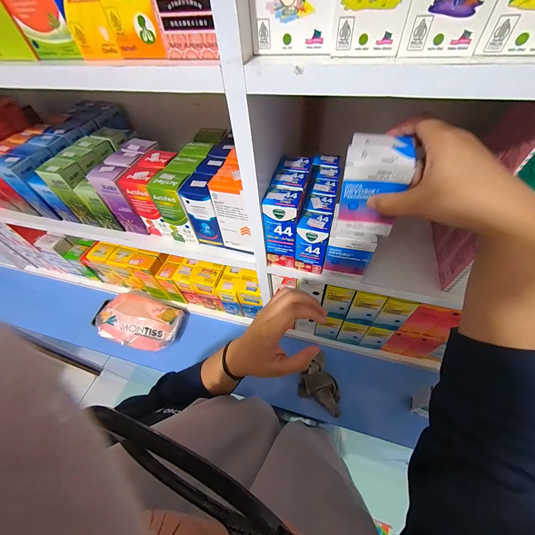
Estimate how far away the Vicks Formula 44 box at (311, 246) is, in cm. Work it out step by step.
Edges: (316, 213), (305, 271)
True span ≈ 8.3 cm
Span in pixels = √((316 − 305)² + (271 − 213)²) = 59 px
Focal length ≈ 240 px
Distance = focal length × true span ÷ span in pixels = 240 × 8.3 ÷ 59 = 33.8 cm
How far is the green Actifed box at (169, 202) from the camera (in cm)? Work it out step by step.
Edges: (166, 171), (176, 240)
True span ≈ 11.3 cm
Span in pixels = √((176 − 166)² + (240 − 171)²) = 70 px
Distance = focal length × true span ÷ span in pixels = 240 × 11.3 ÷ 70 = 38.7 cm
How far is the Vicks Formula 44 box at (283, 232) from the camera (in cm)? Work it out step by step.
Edges: (282, 189), (272, 264)
True span ≈ 10.8 cm
Span in pixels = √((282 − 272)² + (264 − 189)²) = 76 px
Distance = focal length × true span ÷ span in pixels = 240 × 10.8 ÷ 76 = 34.1 cm
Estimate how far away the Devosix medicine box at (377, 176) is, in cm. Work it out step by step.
Edges: (385, 134), (370, 233)
True span ≈ 10.4 cm
Span in pixels = √((385 − 370)² + (233 − 134)²) = 100 px
Distance = focal length × true span ÷ span in pixels = 240 × 10.4 ÷ 100 = 25.0 cm
